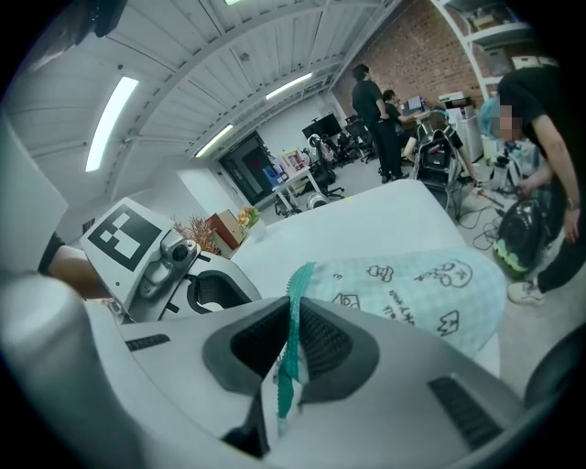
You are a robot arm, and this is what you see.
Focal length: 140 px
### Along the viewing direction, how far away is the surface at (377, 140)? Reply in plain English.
Approximately 1.46 meters.

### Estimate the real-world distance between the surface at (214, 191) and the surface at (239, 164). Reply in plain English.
Best guess: 1.55 meters.

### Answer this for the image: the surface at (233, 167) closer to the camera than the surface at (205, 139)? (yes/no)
No.

